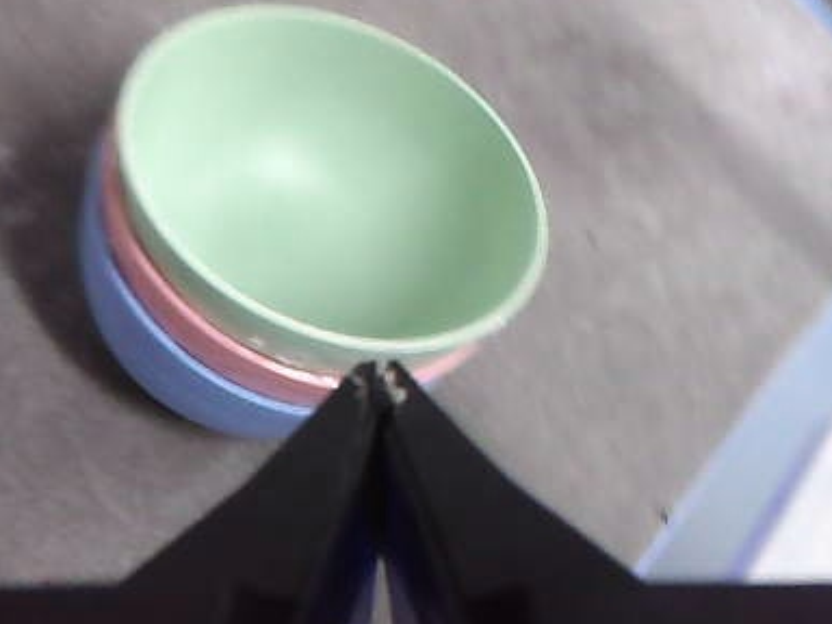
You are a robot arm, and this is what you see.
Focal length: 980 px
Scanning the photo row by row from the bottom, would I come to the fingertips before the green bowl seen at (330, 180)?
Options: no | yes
yes
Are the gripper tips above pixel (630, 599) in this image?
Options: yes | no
yes
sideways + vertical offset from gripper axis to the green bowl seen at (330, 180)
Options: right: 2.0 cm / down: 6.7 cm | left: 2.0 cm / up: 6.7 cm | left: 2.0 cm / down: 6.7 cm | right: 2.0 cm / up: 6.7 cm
left: 2.0 cm / down: 6.7 cm
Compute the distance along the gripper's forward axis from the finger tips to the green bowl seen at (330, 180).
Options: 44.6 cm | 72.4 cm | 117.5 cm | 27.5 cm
27.5 cm
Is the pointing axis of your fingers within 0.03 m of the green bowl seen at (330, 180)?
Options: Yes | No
No
